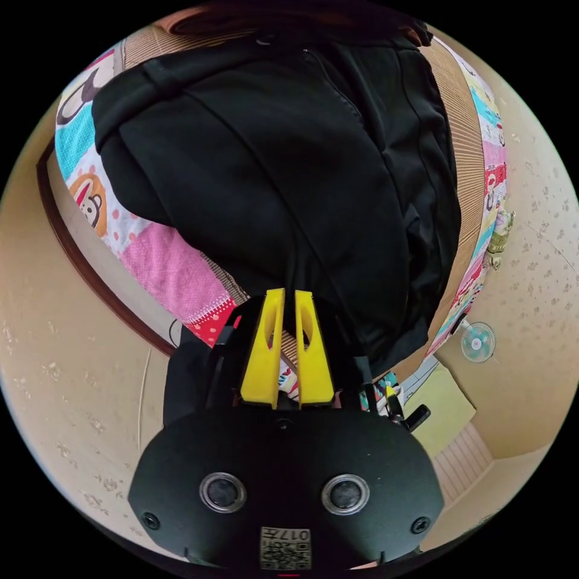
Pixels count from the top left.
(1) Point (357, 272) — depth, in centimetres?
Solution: 20.8 centimetres
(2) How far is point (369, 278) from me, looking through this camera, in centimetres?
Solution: 21.7 centimetres
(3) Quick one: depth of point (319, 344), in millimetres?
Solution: 84 millimetres
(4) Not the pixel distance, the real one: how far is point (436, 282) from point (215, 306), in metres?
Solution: 0.392 metres
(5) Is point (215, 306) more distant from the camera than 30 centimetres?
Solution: no
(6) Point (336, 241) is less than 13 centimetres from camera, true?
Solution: no
